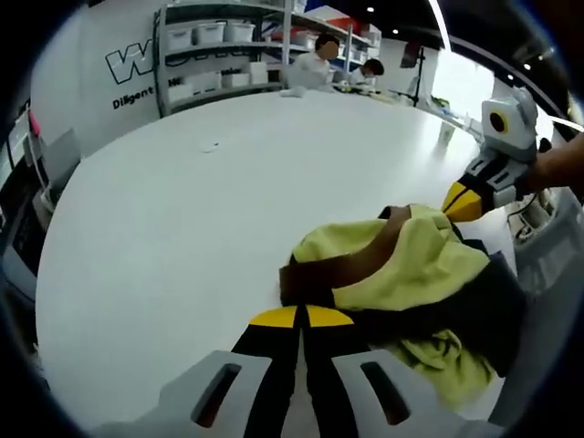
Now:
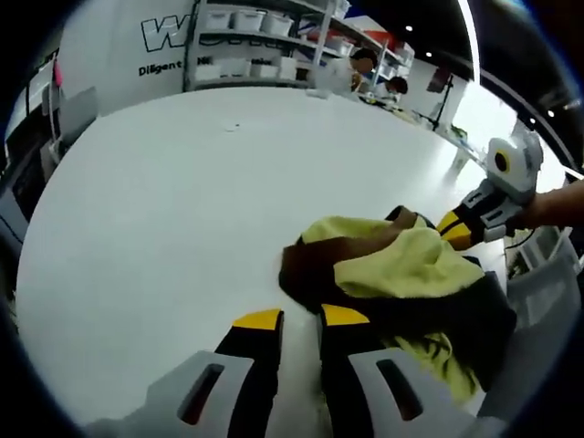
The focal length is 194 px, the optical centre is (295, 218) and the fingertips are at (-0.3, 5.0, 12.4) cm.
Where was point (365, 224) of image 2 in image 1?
[359, 229]
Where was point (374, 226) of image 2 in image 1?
[368, 230]
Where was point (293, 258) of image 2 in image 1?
[290, 281]
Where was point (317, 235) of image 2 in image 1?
[311, 254]
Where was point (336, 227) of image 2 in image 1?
[330, 238]
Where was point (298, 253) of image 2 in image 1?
[294, 274]
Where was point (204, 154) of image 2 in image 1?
[188, 182]
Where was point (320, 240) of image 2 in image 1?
[315, 260]
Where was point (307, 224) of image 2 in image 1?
[300, 238]
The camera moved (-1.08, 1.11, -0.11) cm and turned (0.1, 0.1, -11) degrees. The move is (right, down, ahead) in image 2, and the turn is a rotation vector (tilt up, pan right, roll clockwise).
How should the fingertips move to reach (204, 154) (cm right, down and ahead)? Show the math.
In image 1: (188, 182)
Lens distortion: too large to triangulate
Depth by eye ≈ 25.3 cm
Right of the camera ≈ -13.4 cm
Down from the camera ≈ -9.4 cm
Offset = (right, down, depth) - fingertips = (-13.4, -9.4, 25.3) - (-0.3, 5.0, 12.4) = (-13.1, -14.4, 12.9) cm
Would closing now pinch that exact spot? no
